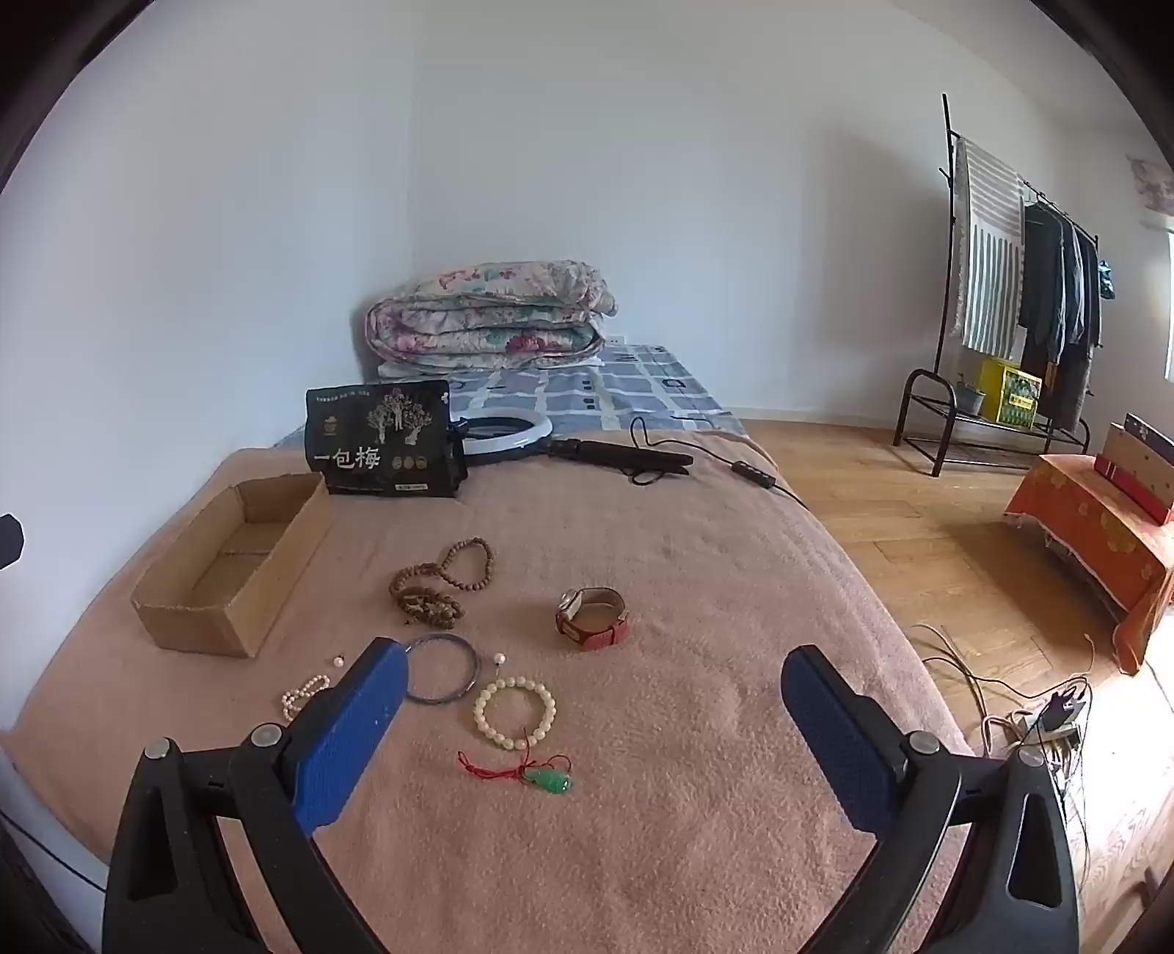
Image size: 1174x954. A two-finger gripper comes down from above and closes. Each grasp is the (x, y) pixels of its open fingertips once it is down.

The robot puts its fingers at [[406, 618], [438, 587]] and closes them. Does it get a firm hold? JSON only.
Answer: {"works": true}

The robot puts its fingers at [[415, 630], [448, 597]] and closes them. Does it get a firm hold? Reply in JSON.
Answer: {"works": true}

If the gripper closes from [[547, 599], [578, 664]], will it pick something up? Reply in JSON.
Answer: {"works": false, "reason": "slips"}

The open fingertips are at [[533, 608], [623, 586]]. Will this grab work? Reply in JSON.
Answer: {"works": false, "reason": "slips"}

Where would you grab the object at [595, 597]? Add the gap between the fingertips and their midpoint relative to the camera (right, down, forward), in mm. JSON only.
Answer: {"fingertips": [[545, 621], [641, 622]], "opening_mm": 80, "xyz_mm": [2, 93, 369]}

